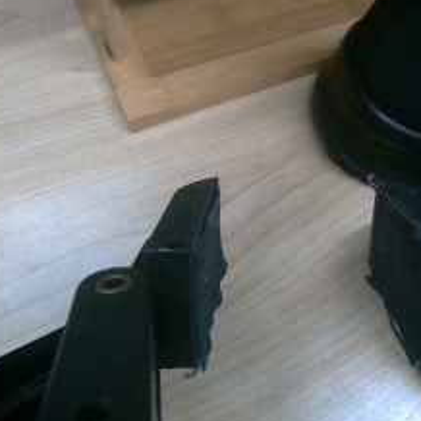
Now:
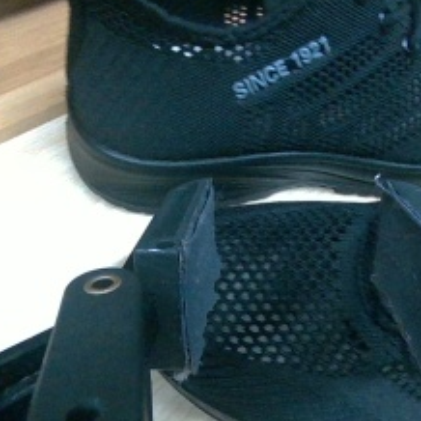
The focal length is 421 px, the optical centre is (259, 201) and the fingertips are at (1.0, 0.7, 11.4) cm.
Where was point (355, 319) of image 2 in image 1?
out of view
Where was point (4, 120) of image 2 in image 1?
[251, 75]
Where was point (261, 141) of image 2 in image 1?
out of view
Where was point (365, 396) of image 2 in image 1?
out of view
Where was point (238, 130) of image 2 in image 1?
out of view
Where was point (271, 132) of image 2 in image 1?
out of view
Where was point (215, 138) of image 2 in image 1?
out of view
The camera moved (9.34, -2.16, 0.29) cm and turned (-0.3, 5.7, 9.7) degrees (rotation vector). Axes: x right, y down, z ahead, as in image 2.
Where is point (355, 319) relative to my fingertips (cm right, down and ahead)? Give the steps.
In image 1: out of view, so can't triangulate
Depth by eye ≈ 14.4 cm
Right of the camera = (x − centre x) × depth / focal length = (355 − 259) × 14.4 / 421 = 3.3 cm
Down from the camera = (y − centre y) × depth / focal length = (319 − 201) × 14.4 / 421 = 4.0 cm
Offset = (right, down, depth) − fingertips = (3.3, 4.0, 14.4) − (1.0, 0.7, 11.4) = (2.3, 3.3, 3.0) cm
Would the fingertips close on that exact spot? no
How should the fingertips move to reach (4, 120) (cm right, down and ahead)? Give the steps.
In image 1: (251, 75)
Lens distortion: small
With the camera's turn undone = (251, 75) rotated by (0.3, -5.7, -9.7) degrees = (187, 78)
Disparity in x = 187 − 4 = 183 px
Pixels from centre = 187 − 259 = -72 px
Depth = (focal length × move right − pixels from centre × move ahead) / disparity = (421 × 9.34 − (-72) × 0.29) / 183 = (3932.14 − (-20.88)) / 183 = 3953.02 / 183 = 21.6 cm
Right of the camera = (x − centre x) × depth / focal length = (4 − 259) × 21.6 / 421 = -13.1 cm
Down from the camera = (y − centre y) × depth / focal length = (120 − 201) × 21.6 / 421 = -4.2 cm
Offset = (right, down, depth) − fingertips = (-13.1, -4.2, 21.6) − (1.0, 0.7, 11.4) = (-14.1, -4.9, 10.2) cm
Would the fingertips close on that exact spot? no
